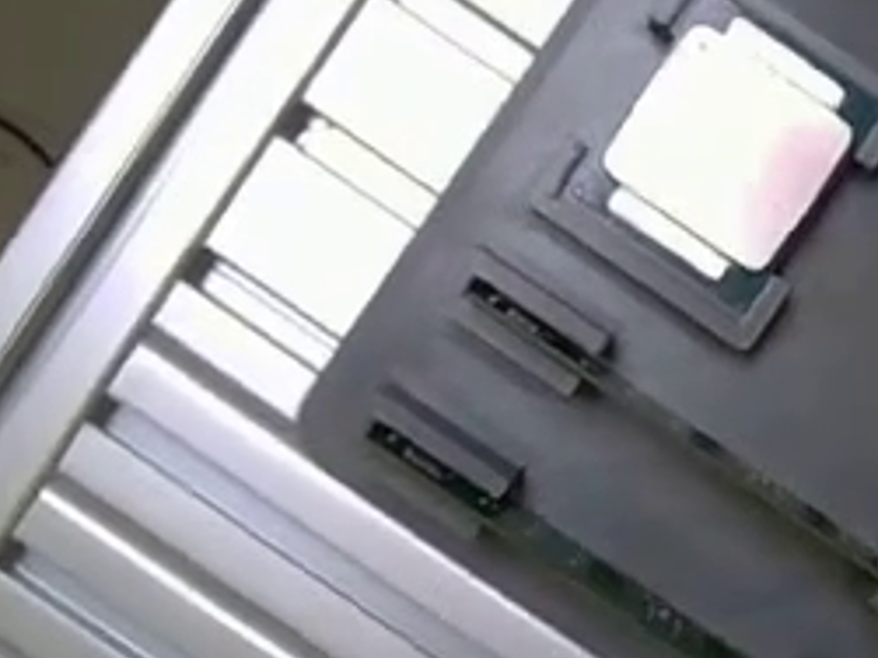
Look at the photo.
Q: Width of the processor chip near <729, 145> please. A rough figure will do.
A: About 4 cm.
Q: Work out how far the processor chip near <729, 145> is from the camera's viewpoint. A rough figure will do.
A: Somewhere near 29 cm.
